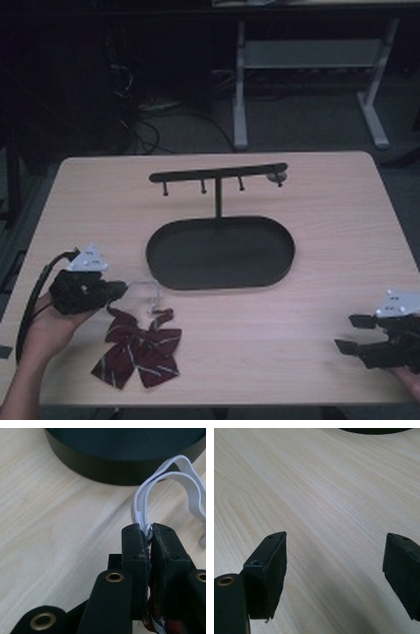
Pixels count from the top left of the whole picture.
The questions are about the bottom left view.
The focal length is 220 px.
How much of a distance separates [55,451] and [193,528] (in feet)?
0.420

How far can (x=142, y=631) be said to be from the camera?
5.18 inches

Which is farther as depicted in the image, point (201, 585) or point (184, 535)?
point (184, 535)

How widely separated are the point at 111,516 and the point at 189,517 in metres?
0.058

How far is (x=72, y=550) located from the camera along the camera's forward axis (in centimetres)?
15.9

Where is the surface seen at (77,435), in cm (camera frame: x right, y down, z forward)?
(-2.2, -8.5, 19.8)

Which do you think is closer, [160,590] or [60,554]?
[160,590]

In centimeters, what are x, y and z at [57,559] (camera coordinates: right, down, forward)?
(-3.1, 2.0, 15.7)

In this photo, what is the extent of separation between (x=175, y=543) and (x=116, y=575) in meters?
0.030

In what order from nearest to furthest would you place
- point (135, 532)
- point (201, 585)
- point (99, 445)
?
point (201, 585) < point (135, 532) < point (99, 445)

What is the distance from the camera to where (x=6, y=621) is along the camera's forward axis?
145 millimetres

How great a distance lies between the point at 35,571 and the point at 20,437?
4.96 inches

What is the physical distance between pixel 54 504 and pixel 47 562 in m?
0.046

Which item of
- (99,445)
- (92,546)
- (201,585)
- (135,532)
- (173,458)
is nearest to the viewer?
(201,585)

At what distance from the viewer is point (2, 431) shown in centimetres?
21.1

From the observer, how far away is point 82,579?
0.150 meters

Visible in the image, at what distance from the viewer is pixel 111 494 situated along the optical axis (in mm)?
173

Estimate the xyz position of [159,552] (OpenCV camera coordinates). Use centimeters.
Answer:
(2.3, 0.9, 8.6)

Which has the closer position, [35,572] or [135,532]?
[135,532]

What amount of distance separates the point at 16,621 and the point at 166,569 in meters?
0.110

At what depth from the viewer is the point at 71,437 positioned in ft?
0.648

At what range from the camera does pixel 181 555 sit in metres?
0.078

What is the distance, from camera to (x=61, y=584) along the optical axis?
0.492 feet
